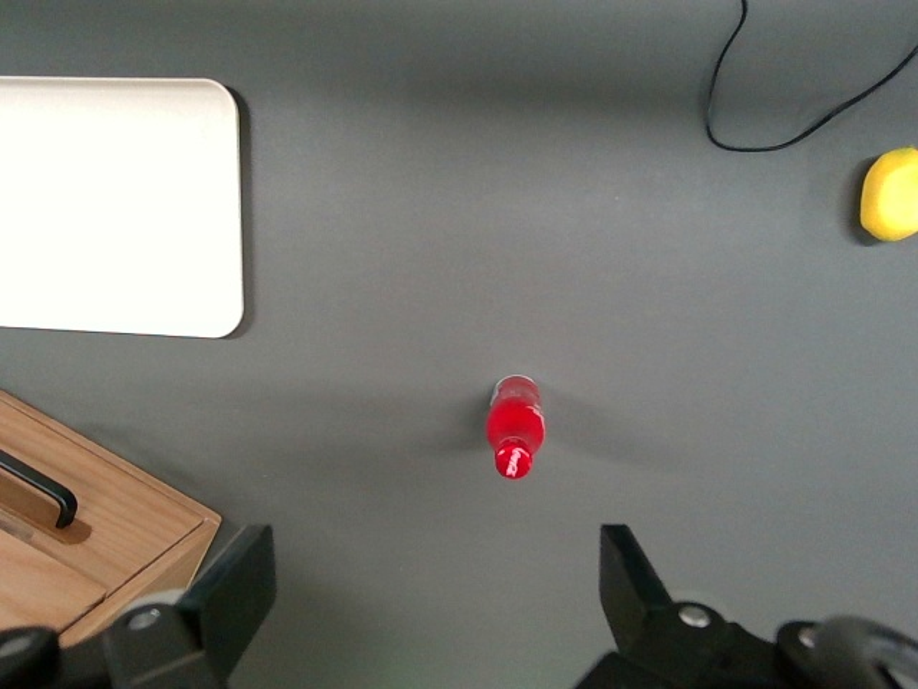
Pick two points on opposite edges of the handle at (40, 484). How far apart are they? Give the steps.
True size ≈ 8.1 cm
Endpoints: (15, 458), (73, 519)
Size in the image = √((73 - 15)² + (519 - 458)²) = 84 px
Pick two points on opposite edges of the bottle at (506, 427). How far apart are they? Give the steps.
True size ≈ 5.0 cm
Endpoints: (486, 427), (544, 427)
Size in the image = 544 - 486 = 58 px
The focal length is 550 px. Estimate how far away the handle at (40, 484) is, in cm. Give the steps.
Depth = focal length · true size / size in the image = 550 · 8.1 / 84 = 53.0 cm
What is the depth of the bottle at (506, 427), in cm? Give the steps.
Depth = focal length · true size / size in the image = 550 · 5.0 / 58 = 47.4 cm
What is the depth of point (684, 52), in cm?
53.3
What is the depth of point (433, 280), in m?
0.589
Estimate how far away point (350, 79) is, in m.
0.561
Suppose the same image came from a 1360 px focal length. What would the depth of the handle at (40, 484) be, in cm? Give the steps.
Depth = focal length · true size / size in the image = 1360 · 8.1 / 84 = 131.1 cm
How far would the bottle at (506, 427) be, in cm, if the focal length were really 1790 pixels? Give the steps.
Depth = focal length · true size / size in the image = 1790 · 5.0 / 58 = 154.3 cm
